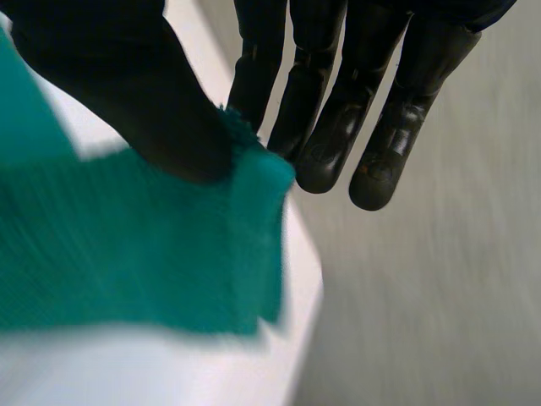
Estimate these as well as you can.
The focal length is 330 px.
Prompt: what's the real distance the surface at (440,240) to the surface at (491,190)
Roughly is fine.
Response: Close to 12 centimetres.

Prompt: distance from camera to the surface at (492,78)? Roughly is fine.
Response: 48 centimetres.

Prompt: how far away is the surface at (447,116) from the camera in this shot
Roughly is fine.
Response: Close to 52 centimetres.

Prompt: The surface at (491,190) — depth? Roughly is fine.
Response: About 55 centimetres.

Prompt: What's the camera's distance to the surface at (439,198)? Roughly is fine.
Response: 58 centimetres from the camera.

